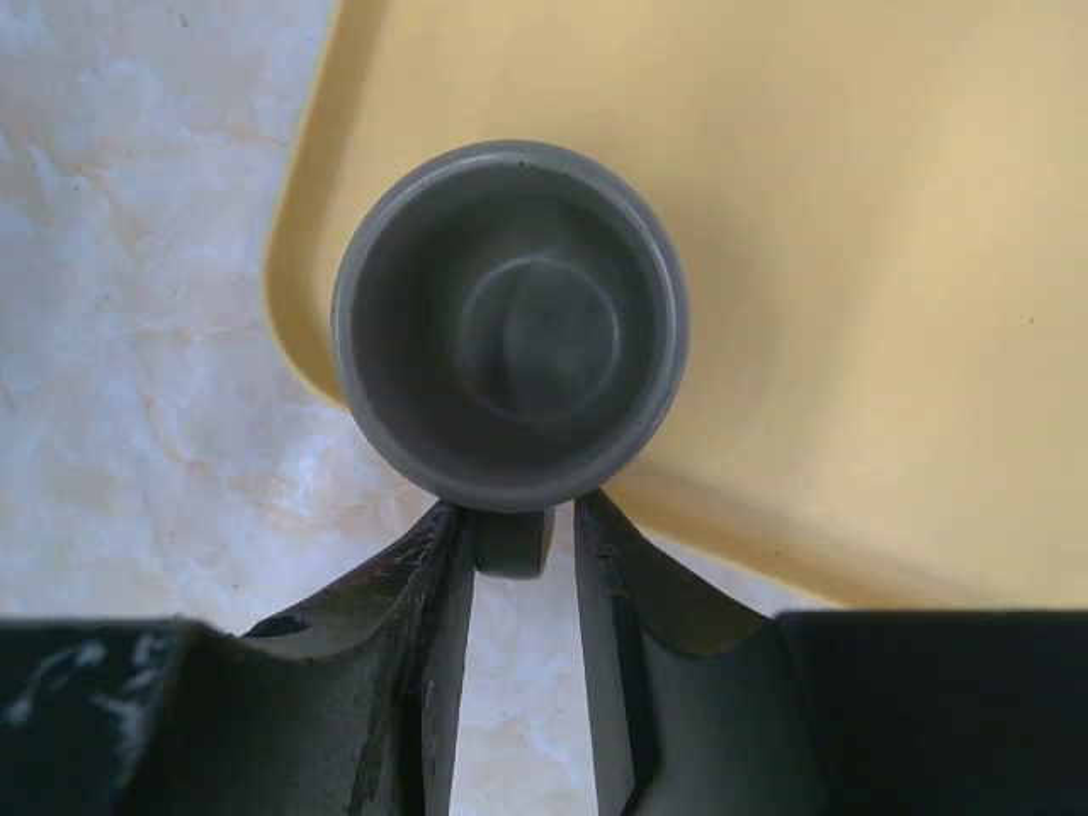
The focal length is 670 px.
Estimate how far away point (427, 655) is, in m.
0.083
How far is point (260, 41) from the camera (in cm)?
17.6
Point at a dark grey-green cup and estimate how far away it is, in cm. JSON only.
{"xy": [512, 301], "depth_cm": 15.2}
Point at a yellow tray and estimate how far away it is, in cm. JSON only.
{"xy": [862, 170], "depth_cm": 15.9}
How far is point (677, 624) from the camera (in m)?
0.077
